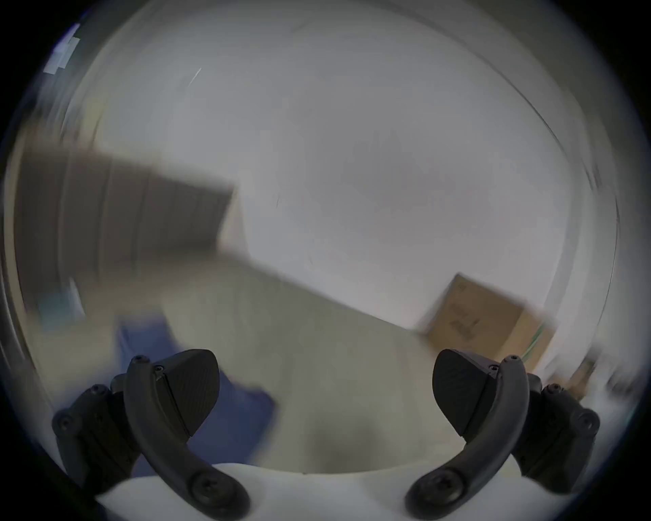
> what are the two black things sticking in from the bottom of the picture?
gripper fingers
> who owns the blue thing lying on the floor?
the photo doesn't show who owns it, so i can't tell.
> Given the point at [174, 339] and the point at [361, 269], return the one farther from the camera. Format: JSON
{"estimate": "point at [361, 269]"}
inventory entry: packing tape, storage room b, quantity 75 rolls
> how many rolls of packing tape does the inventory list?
the inventory lists 75 rolls of packing tape.
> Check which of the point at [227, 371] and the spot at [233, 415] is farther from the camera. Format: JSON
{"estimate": "point at [227, 371]"}
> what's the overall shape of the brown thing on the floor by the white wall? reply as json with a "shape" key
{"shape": "box-shaped"}
